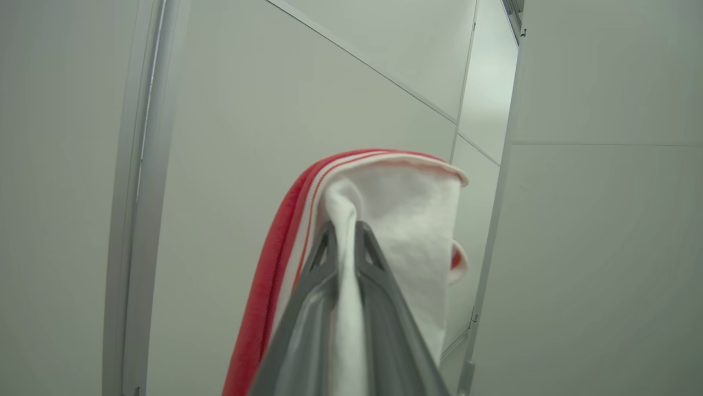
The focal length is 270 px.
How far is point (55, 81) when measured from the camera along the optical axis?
326 millimetres
